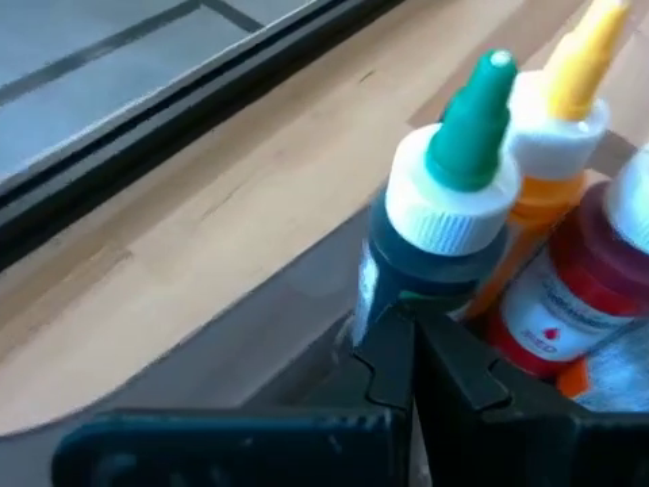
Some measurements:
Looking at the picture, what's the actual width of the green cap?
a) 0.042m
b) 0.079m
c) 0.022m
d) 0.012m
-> d)
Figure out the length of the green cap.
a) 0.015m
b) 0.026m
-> b)
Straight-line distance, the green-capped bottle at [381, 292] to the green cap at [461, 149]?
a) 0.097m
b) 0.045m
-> b)
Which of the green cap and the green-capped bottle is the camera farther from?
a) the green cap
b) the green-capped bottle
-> b)
